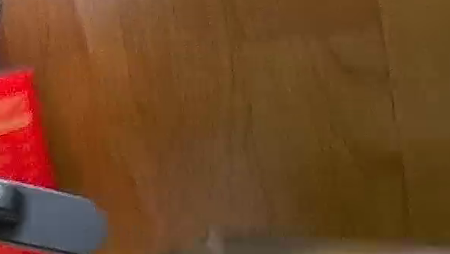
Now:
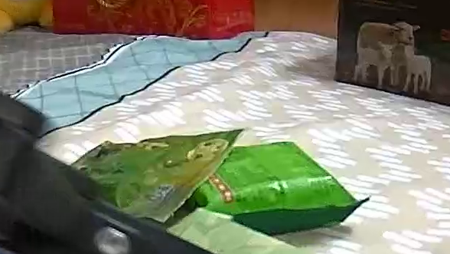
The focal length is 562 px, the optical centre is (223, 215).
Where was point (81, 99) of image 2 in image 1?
out of view
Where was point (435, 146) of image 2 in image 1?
out of view
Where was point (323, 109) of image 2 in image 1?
out of view
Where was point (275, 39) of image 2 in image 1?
out of view
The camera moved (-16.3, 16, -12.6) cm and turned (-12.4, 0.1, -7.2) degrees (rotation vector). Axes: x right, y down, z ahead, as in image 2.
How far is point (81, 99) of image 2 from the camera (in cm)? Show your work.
Match in image 1: out of view, so can't triangulate
Depth by eye ≈ 37.6 cm
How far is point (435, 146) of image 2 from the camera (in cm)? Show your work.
Match in image 1: out of view, so can't triangulate
Depth by eye ≈ 29.4 cm
